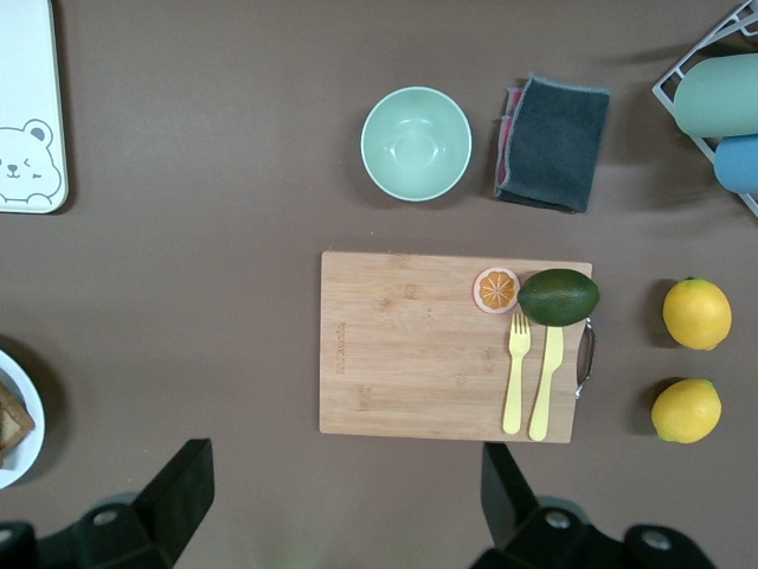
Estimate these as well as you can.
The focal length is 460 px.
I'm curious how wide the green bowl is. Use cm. 12.0 centimeters
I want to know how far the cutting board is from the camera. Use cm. 58.0 centimeters
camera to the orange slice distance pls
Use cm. 55.6 centimeters
